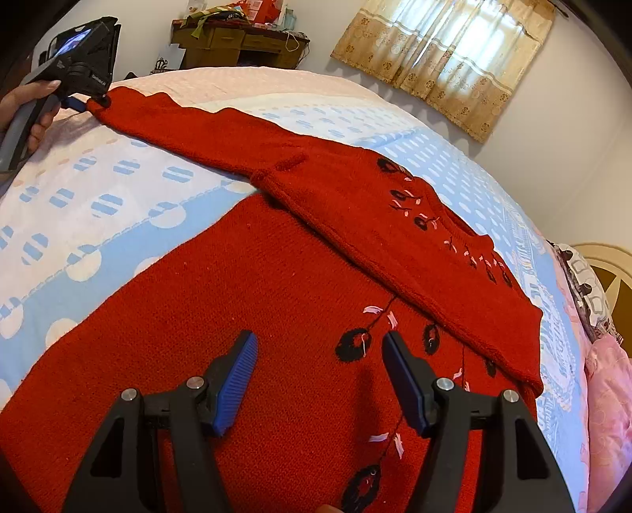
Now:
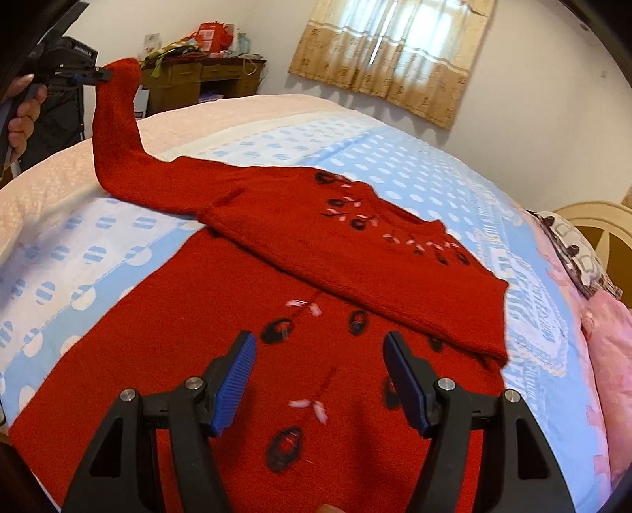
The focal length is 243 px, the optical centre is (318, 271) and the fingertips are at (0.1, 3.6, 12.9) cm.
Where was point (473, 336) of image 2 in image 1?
[518, 363]
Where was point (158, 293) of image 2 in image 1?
[194, 270]
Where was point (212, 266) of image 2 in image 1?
[269, 245]
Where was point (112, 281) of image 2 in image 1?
[127, 244]
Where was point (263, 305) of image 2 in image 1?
[335, 305]
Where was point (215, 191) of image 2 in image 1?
[269, 153]
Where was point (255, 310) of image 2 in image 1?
[326, 312]
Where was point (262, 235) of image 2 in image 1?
[332, 217]
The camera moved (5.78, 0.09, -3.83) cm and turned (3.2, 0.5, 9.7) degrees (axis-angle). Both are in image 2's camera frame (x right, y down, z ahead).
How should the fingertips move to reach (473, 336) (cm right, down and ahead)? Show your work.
Match in image 1: (518, 363)
Lens distortion: too large to triangulate
Estimated depth ~ 20.5 cm
Right of the camera ~ 15.9 cm
Down from the camera ~ 6.7 cm
Offset = (right, down, depth) - fingertips = (15.9, 6.7, 20.5) - (0.1, 3.6, 12.9) = (15.8, 3.1, 7.6) cm
Between the fingers? no
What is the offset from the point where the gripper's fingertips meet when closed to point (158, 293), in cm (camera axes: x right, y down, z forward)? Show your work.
Match in image 1: (194, 270)
Lens distortion: too large to triangulate
Estimated depth ~ 16.4 cm
Right of the camera ~ -12.9 cm
Down from the camera ~ 1.7 cm
Offset = (right, down, depth) - fingertips = (-12.9, 1.7, 16.4) - (0.1, 3.6, 12.9) = (-13.0, -1.9, 3.5) cm
Between the fingers? no
